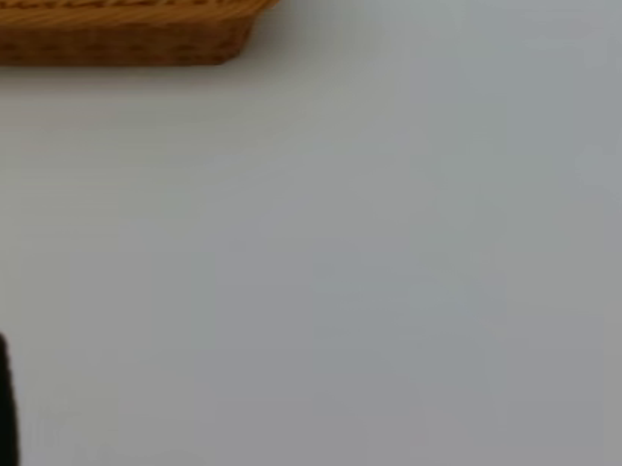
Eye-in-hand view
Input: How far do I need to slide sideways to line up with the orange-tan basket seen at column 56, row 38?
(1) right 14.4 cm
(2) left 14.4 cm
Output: 2
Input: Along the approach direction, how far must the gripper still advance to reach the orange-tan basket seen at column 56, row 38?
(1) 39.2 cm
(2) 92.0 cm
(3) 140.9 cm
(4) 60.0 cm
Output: 1
